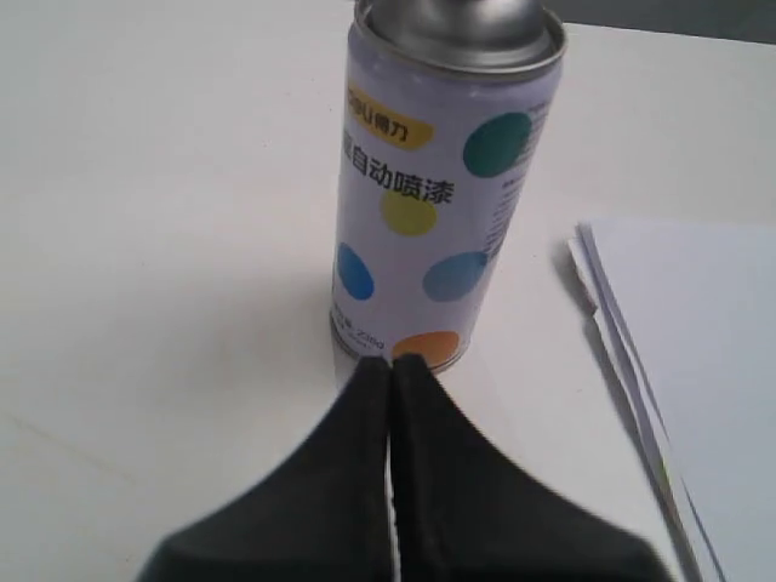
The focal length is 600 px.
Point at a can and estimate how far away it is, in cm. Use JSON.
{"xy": [454, 79], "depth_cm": 14.4}
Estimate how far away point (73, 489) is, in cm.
19.2
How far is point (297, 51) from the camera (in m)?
0.411
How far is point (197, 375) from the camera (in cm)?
22.6
